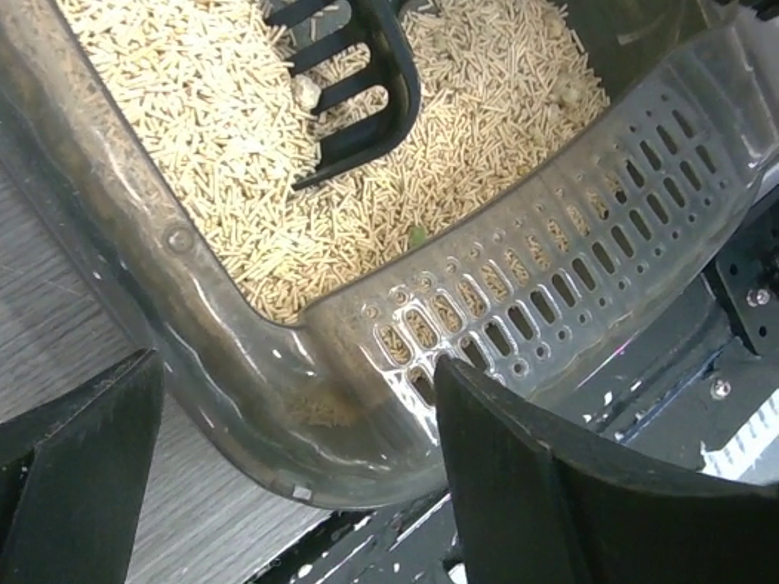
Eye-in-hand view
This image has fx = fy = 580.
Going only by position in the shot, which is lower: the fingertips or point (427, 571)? point (427, 571)
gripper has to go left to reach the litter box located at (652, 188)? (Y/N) N
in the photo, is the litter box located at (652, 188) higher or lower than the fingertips higher
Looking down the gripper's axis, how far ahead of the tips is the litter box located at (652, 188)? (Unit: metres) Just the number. 0.079
